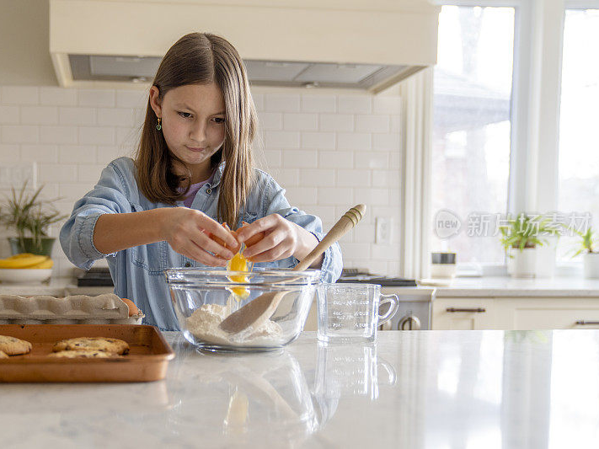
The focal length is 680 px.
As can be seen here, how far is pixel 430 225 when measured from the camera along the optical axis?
3232 mm

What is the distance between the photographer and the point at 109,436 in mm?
591

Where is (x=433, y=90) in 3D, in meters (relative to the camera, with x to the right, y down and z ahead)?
(0.65, -0.65, 3.30)

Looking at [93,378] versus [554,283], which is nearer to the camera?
[93,378]

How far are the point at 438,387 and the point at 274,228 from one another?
39cm

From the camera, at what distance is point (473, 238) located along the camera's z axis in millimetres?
3490

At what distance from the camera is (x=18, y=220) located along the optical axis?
113 inches

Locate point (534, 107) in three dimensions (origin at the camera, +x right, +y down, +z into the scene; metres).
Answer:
(1.21, -0.60, 3.51)

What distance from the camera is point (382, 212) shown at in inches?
127

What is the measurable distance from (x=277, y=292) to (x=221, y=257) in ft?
0.41

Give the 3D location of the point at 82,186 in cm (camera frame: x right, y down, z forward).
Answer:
(-97, -17, 301)

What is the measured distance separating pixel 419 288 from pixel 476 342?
4.95 feet

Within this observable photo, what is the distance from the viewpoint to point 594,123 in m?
3.60

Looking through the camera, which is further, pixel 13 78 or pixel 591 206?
pixel 591 206

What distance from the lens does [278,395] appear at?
738 millimetres

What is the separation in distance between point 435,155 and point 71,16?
1869 millimetres

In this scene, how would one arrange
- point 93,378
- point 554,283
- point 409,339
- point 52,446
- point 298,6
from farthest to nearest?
point 554,283
point 298,6
point 409,339
point 93,378
point 52,446

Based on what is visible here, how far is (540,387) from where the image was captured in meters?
0.84

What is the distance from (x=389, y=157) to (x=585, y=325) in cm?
113

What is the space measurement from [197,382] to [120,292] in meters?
0.78

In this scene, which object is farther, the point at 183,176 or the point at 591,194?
the point at 591,194

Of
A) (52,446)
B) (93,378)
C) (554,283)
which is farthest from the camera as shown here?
(554,283)

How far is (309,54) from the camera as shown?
8.41 ft
